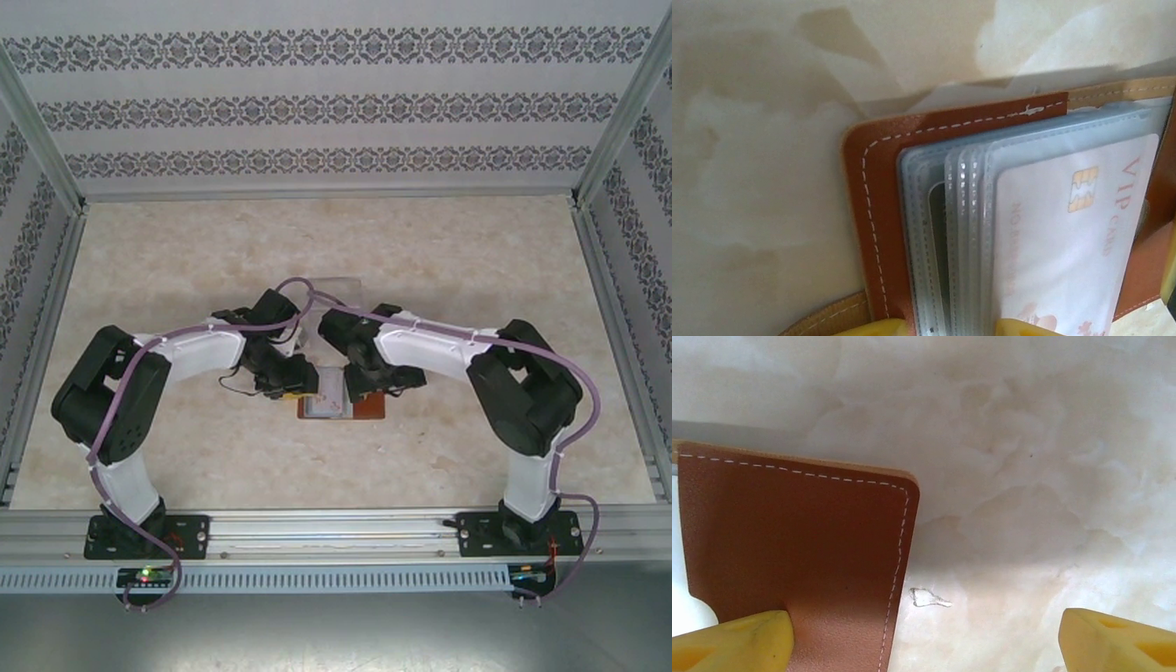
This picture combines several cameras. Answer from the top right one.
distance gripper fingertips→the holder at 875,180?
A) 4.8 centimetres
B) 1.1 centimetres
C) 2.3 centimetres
A
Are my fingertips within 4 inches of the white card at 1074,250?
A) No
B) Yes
B
